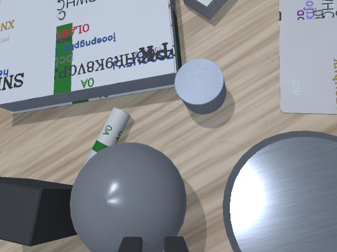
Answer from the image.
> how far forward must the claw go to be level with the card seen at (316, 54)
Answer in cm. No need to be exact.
That'd be 6 cm.
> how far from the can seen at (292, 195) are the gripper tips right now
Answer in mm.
Around 73 mm to the can seen at (292, 195).
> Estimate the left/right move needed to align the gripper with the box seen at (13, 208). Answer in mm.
That's 72 mm left.
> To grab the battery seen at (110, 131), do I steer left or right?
Left, judging by the image.
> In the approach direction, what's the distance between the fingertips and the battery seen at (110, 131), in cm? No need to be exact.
Approx. 7 cm.
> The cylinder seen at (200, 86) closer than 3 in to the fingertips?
No.
